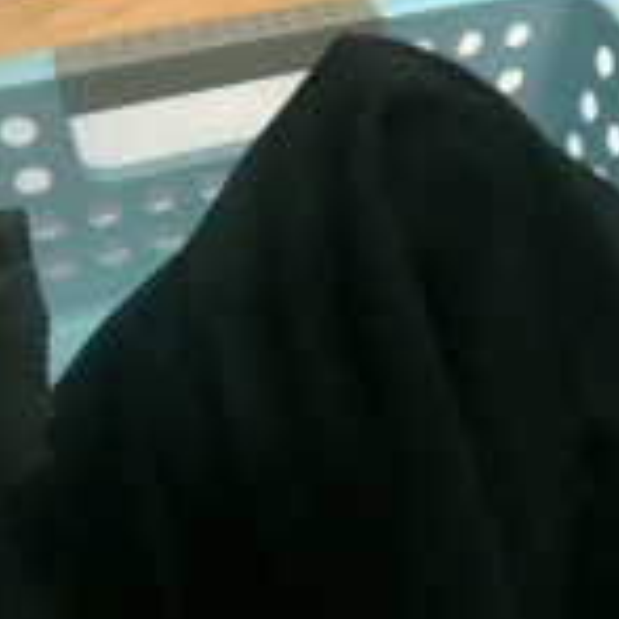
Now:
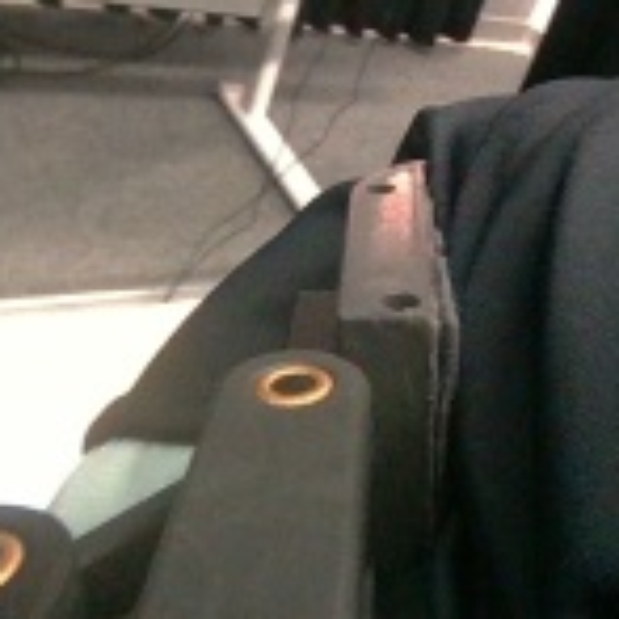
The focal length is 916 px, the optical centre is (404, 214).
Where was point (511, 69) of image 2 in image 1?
out of view
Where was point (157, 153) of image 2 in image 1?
out of view
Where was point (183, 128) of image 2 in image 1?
out of view
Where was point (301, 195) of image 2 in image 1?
out of view
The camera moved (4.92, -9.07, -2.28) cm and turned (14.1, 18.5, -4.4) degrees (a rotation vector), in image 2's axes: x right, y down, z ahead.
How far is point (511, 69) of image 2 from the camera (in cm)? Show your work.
Same point in image 1: out of view, so can't triangulate
Depth by eye ≈ 280.8 cm
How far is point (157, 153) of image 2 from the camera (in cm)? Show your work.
Same point in image 1: out of view, so can't triangulate
Depth by eye ≈ 175.3 cm
